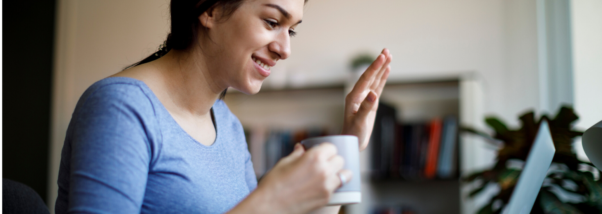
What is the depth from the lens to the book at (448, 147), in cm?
194.5
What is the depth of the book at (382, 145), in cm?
202.0
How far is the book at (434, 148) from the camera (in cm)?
196.3
